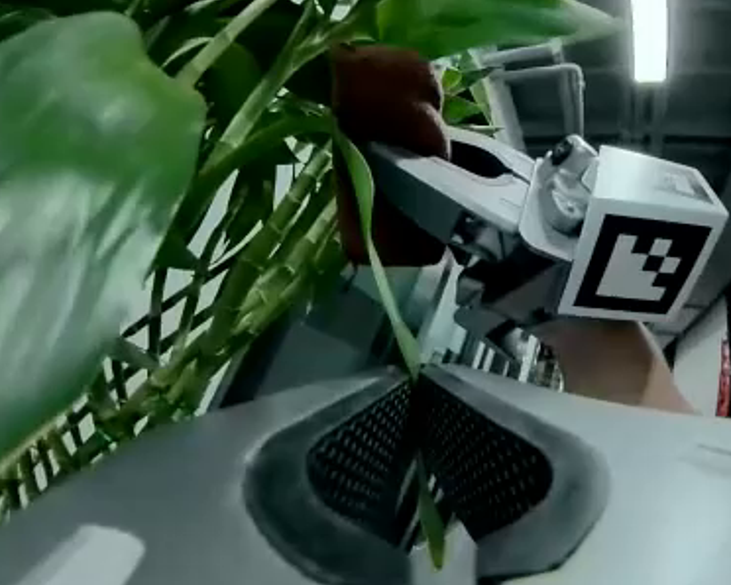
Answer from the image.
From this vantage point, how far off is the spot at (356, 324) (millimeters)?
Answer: 1104 mm
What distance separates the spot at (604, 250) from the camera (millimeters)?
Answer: 100 mm
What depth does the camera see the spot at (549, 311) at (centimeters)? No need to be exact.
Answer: 14 cm
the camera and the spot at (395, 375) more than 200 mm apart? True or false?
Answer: false
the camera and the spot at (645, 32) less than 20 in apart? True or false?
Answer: false
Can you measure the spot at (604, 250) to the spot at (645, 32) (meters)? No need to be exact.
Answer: 1.85 m
